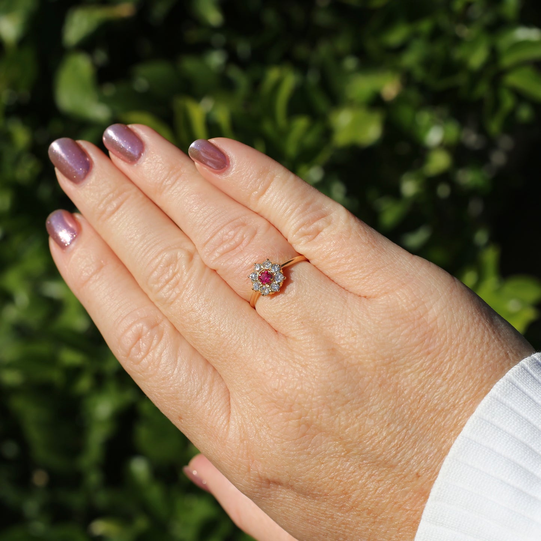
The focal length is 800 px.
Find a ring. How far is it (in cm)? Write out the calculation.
Location: (269, 277)
Endpoints: (250, 298), (303, 255)
Apparent span = √((303 − 250)² + (298 − 255)²) = 68 px
Physical span ≈ 1.9 cm
Distance from the camera = focal length × physical span / apparent span = 800 × 1.9 / 68 = 22.4 cm
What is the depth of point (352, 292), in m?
0.222
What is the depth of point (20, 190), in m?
0.282
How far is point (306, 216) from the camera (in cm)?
22.8
